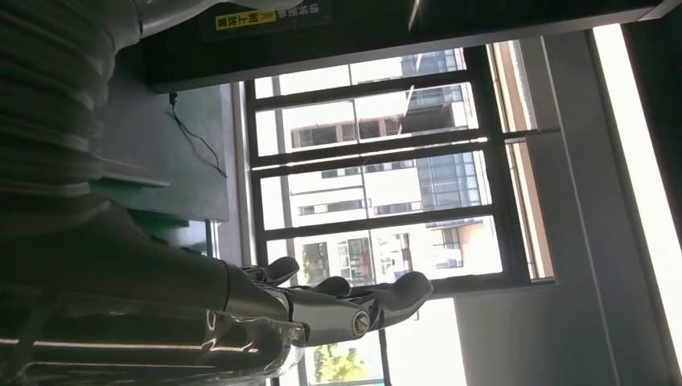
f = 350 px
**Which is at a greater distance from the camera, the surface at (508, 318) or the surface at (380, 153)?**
the surface at (380, 153)

